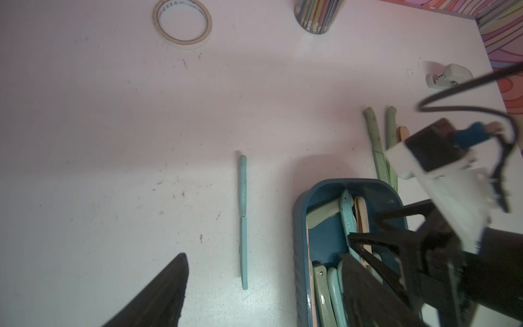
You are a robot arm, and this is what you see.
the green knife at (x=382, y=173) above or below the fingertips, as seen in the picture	Above.
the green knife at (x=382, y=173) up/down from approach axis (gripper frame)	8 cm down.
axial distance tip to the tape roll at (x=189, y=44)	28 cm.
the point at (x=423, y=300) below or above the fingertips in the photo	Below.
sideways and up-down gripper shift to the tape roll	12 cm to the left; 11 cm up.
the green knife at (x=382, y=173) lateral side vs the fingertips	Right.
